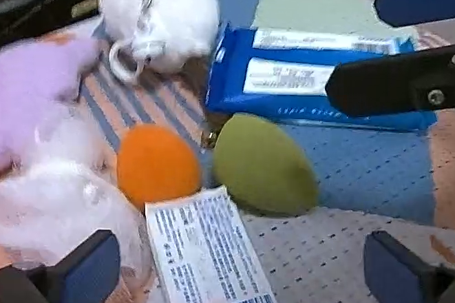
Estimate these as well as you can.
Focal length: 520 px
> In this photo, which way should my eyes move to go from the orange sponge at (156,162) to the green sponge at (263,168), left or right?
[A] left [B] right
[B] right
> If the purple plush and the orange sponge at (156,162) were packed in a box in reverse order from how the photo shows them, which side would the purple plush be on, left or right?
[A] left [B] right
[B] right
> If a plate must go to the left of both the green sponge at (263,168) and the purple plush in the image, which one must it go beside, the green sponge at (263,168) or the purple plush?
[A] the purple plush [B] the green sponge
[A] the purple plush
